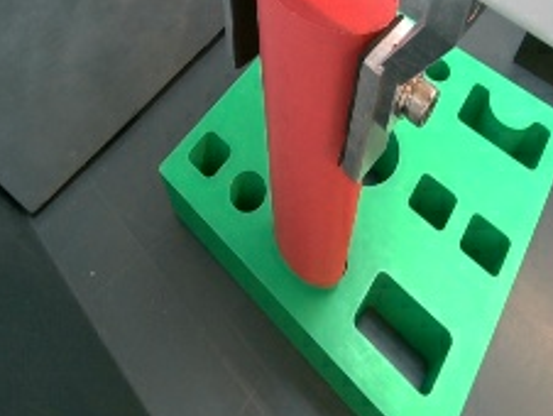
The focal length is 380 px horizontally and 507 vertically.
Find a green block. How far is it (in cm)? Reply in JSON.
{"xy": [451, 216], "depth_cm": 26.5}
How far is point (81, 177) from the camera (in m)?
0.35
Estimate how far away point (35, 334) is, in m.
0.23
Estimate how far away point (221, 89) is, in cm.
38.9
